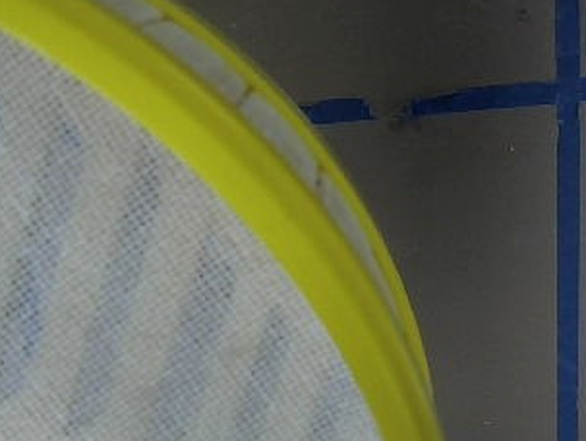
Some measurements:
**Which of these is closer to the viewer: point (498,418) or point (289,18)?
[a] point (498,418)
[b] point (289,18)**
b

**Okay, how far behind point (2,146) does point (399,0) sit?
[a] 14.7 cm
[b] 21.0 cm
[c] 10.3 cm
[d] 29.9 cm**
b

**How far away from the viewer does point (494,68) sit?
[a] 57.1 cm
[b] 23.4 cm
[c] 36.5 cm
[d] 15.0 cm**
c

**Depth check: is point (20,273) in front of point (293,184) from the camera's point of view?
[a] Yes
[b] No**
b

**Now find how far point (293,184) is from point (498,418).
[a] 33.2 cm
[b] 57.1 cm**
a

